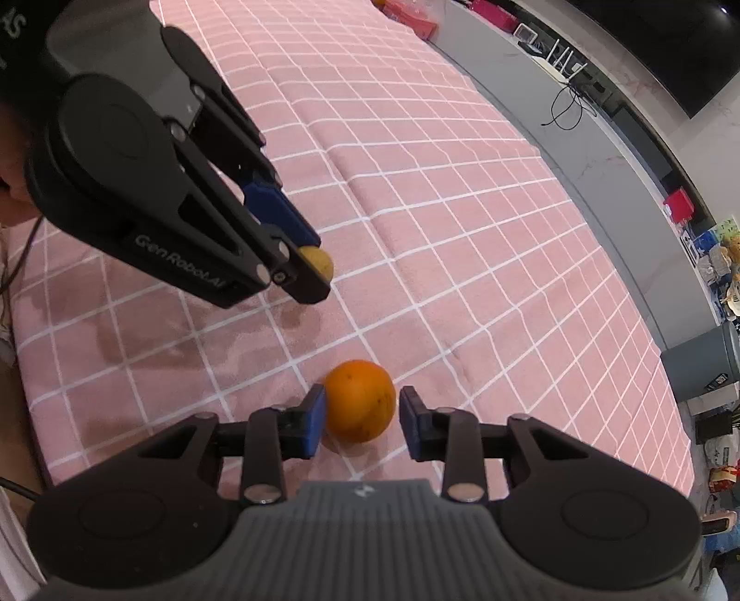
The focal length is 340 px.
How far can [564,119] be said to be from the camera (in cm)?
110.6

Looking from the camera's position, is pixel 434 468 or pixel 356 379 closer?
pixel 356 379

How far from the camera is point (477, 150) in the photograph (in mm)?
354

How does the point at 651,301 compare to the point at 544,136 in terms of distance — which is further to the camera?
the point at 544,136

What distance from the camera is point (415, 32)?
4.331 feet

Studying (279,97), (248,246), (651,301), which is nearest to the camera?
(248,246)

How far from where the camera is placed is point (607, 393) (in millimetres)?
281

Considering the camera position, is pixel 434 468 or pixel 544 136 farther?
pixel 544 136

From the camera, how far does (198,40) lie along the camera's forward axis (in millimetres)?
287

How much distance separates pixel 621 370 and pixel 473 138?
1.037 ft

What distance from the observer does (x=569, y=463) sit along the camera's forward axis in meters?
0.060

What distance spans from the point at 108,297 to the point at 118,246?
0.143 meters

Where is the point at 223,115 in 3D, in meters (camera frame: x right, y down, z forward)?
(-0.060, -0.084, 0.122)

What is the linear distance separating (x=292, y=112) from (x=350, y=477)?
298 mm

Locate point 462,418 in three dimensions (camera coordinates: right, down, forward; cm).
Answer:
(2.9, 3.2, 10.0)

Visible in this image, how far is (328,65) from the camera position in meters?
0.333

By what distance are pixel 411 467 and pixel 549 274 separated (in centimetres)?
23.3

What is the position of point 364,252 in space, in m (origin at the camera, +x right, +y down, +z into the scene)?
(-0.001, -0.042, 0.242)

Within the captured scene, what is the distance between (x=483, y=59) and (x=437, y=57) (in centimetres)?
118.7

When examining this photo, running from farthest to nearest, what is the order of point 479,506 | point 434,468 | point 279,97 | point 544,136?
point 544,136 → point 279,97 → point 434,468 → point 479,506

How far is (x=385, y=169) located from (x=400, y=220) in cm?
5.7

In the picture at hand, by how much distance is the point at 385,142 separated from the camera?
301 millimetres

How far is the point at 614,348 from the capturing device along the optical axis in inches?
12.24
